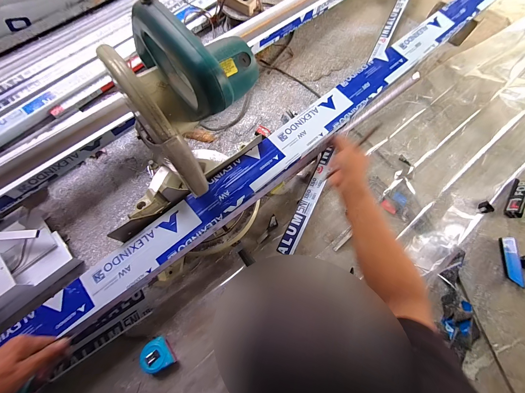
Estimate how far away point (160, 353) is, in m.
0.558
